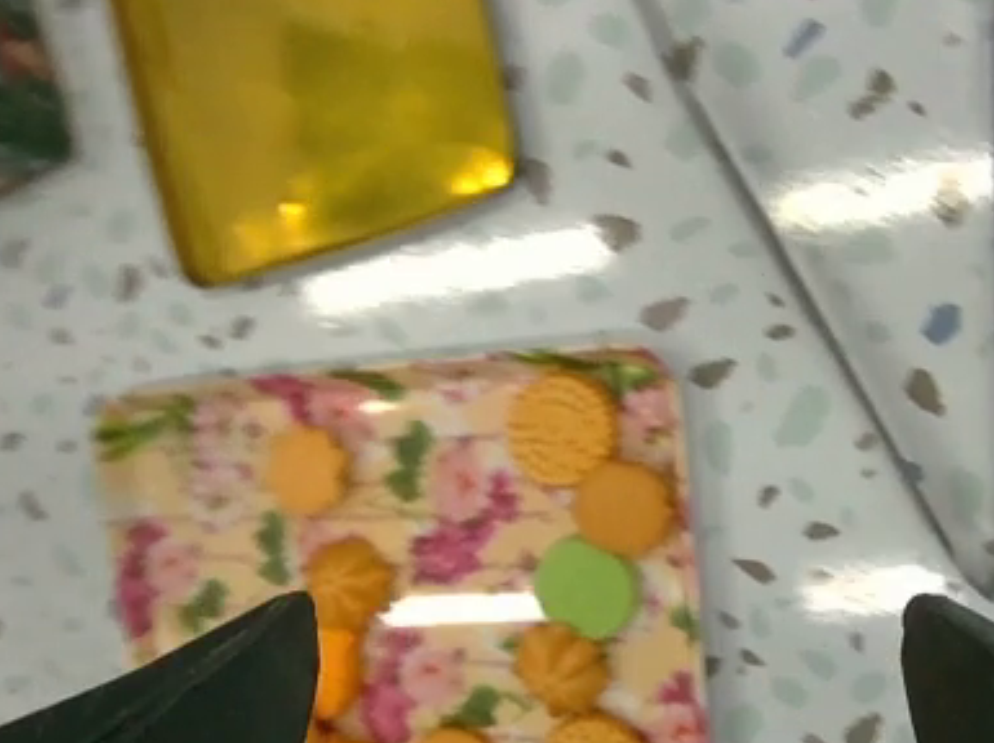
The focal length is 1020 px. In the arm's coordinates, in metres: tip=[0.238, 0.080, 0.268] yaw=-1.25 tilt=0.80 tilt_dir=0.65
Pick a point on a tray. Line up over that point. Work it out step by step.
Tray: at (305, 37)
Going straight down, the gripper lands at: (827, 457)
Offset right in the image ≈ -0.228 m
Offset up in the image ≈ 0.178 m
Image right, in the arm's axes = (cos(yaw), sin(yaw)) = (cos(-1.25), sin(-1.25)) = (0.315, -0.949)
Image up, in the arm's axes = (-sin(yaw), cos(yaw)) = (0.949, 0.315)
Move = offset right × image right + offset up × image up = -0.228 × (0.315, -0.949) + 0.178 × (0.949, 0.315) = (0.097, 0.272) m
New position = tip + move = (0.238, 0.080) + (0.097, 0.272) = (0.335, 0.352) m
Length of the move = √(0.097² + 0.272²) = 0.289 m
Lined up before moving (within 0.02 m)? 0.289 ≥ 0.02, so no
